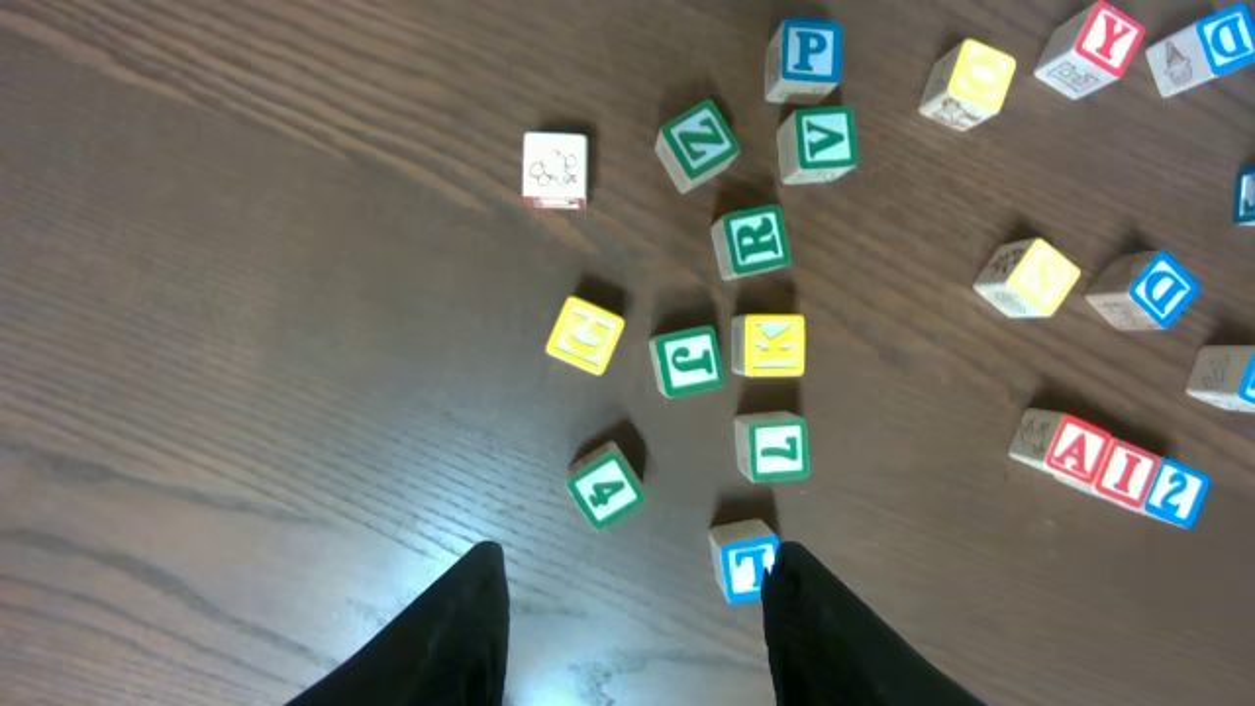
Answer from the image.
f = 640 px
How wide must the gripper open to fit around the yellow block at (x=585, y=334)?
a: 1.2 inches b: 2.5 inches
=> a
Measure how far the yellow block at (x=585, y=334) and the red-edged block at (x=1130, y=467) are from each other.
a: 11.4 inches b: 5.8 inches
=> a
